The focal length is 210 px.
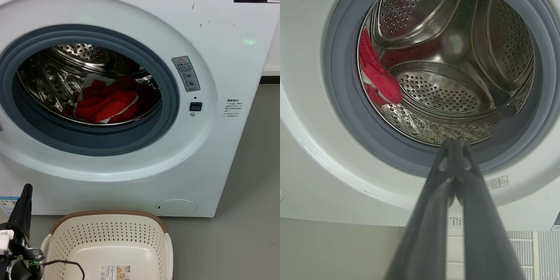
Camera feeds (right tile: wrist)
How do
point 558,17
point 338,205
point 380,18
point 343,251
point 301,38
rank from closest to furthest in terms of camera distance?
point 558,17 < point 301,38 < point 338,205 < point 380,18 < point 343,251

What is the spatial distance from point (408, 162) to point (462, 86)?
1.283ft

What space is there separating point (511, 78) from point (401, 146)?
0.425 m

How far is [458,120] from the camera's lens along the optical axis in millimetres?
743

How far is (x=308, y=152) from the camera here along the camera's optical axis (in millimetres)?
401

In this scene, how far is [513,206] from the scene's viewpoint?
38.5cm

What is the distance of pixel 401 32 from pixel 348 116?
396 millimetres

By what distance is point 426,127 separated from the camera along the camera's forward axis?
0.716 meters

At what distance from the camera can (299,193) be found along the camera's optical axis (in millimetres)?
476

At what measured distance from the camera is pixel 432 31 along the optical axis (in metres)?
0.603

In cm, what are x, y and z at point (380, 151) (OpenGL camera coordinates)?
(-6.8, -1.9, -39.3)

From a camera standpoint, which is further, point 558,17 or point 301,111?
point 301,111

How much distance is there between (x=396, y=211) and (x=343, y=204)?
4.43 inches

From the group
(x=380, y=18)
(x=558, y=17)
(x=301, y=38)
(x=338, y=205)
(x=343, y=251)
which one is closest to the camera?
(x=558, y=17)

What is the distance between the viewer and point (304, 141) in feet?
1.300

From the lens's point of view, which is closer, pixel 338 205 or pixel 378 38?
pixel 338 205

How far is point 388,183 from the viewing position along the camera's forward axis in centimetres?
43.8

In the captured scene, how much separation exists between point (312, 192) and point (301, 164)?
0.242ft

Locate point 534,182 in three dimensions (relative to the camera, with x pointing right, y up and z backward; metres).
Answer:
(0.207, -0.079, -0.356)

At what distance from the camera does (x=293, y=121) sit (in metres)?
0.380

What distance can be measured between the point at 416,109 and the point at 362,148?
1.190 feet

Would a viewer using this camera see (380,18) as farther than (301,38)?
Yes

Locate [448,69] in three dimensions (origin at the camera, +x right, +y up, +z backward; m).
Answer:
(0.089, 0.225, -0.657)
